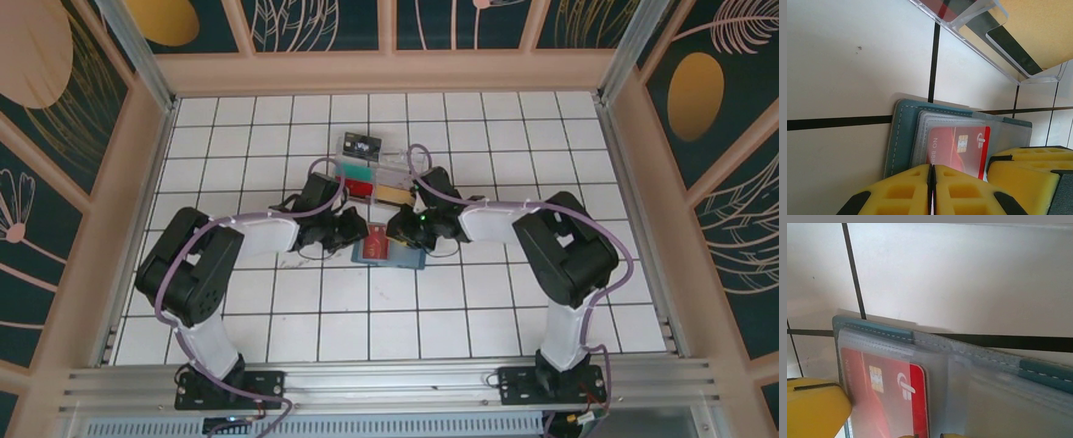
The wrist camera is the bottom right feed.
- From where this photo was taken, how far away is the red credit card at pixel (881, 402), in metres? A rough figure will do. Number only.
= 0.11
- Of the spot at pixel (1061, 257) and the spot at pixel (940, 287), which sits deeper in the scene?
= spot at pixel (940, 287)
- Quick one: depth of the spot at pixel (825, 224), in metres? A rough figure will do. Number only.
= 0.12
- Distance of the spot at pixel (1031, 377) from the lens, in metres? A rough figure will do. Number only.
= 0.07
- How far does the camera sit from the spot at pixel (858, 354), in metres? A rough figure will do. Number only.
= 0.11
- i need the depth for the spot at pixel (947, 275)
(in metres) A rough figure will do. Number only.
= 0.09
